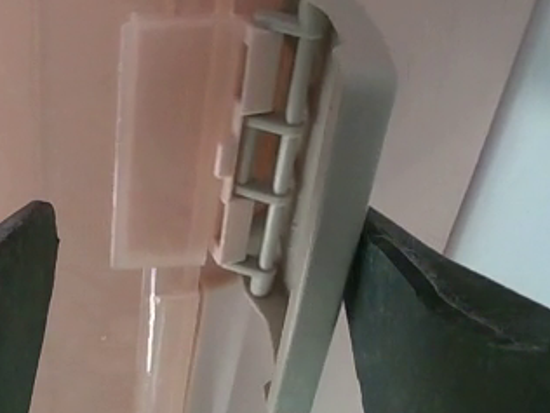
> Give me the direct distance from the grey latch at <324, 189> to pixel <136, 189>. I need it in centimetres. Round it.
Roughly 6 cm.
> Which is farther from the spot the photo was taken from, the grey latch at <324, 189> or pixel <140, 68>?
The more distant is pixel <140, 68>.
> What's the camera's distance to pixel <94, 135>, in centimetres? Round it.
I'd say 15 cm.
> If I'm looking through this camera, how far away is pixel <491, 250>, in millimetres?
246 mm.
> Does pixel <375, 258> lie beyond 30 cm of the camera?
Nope
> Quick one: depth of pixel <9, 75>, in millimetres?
Close to 138 mm.
